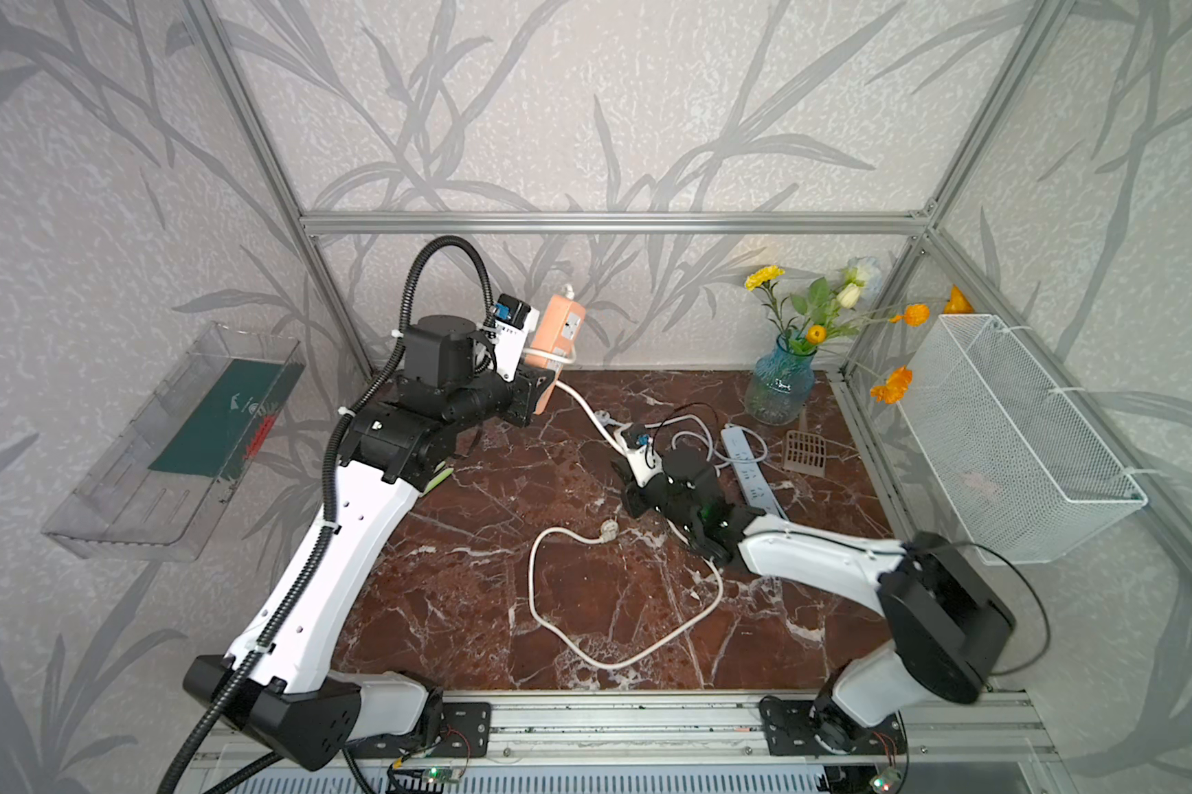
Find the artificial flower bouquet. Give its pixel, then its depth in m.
(807, 322), 1.023 m
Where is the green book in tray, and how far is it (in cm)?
(221, 435), 68.1 cm
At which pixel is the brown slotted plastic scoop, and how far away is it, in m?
(804, 451), 1.051 m
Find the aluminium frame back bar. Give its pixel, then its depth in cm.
(516, 223), 136.8 cm
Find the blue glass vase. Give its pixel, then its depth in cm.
(779, 387), 104.8 cm
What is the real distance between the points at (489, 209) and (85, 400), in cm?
66.2
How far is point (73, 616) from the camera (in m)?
0.568
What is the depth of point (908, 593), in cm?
45.1
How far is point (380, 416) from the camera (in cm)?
46.6
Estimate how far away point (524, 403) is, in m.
0.592
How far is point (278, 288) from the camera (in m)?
0.933
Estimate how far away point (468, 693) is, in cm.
80.3
